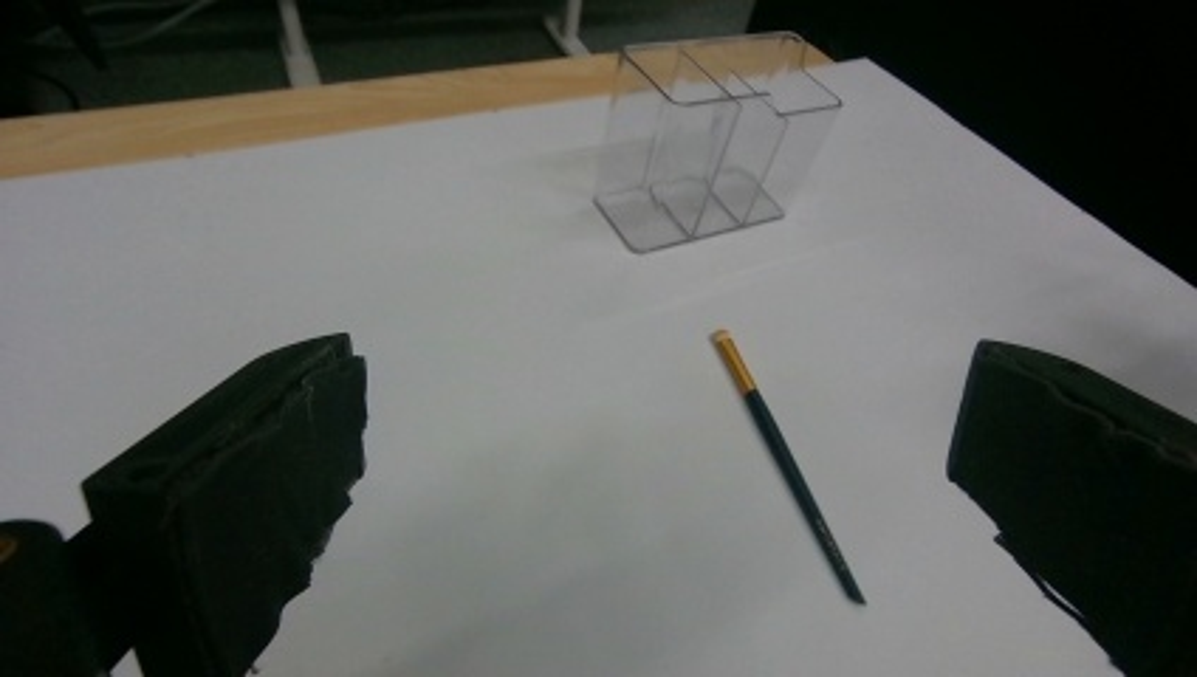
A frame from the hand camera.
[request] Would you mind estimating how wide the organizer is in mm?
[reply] 132 mm
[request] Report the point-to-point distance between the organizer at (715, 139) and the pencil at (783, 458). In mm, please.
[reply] 171 mm
